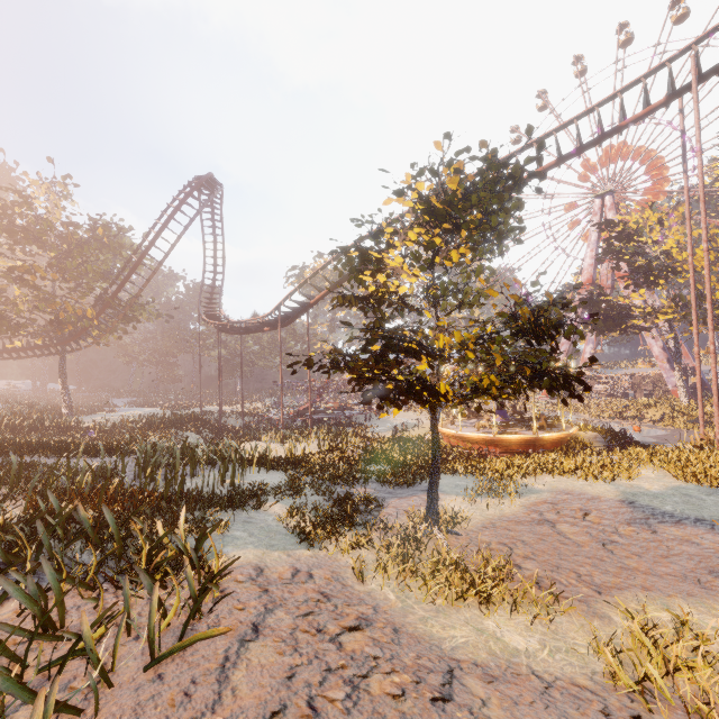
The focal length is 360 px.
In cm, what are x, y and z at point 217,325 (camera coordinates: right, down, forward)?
(-1251, -302, 3166)

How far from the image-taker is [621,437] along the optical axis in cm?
1956

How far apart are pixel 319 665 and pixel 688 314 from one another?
36642 millimetres

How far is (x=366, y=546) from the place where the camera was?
6879 mm

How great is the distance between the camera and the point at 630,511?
8727 millimetres

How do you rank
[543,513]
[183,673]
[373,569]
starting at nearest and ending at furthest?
[183,673], [373,569], [543,513]

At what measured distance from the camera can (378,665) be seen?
3588 mm

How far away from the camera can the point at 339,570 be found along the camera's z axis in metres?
5.91

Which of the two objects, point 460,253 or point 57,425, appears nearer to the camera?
point 460,253

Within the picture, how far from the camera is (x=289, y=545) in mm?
6695

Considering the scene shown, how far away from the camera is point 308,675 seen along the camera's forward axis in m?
3.28

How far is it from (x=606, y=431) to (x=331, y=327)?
5124cm

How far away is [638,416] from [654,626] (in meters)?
35.3

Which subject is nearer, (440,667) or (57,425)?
(440,667)

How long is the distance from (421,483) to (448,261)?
757 centimetres

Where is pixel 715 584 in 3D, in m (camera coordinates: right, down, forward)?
(5.74, 3.64, 5.80)

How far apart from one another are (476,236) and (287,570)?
6.91 meters

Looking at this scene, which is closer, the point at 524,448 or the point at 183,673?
the point at 183,673

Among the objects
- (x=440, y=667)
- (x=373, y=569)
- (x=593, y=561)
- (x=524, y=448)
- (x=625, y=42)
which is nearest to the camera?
(x=440, y=667)

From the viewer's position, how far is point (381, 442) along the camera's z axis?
80.8 ft

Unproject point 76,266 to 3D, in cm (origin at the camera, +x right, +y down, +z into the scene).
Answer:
(-2244, -736, 2855)

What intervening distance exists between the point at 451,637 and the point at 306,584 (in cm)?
208

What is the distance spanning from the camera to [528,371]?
17.5 ft
